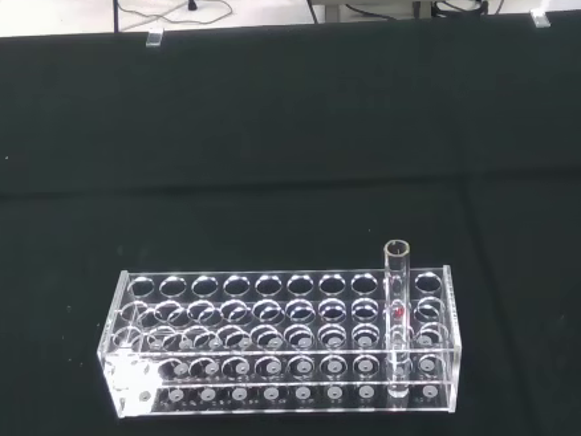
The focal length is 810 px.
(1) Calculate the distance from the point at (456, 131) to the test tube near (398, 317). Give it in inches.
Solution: 14.4 inches
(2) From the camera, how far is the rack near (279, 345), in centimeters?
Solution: 59.2 centimeters
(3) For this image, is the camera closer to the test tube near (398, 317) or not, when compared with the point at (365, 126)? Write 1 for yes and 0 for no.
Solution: 1
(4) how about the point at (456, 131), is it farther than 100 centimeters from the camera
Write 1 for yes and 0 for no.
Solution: 0
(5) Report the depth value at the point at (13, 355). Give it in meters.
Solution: 0.657 meters
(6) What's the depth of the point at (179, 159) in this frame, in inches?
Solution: 33.2 inches
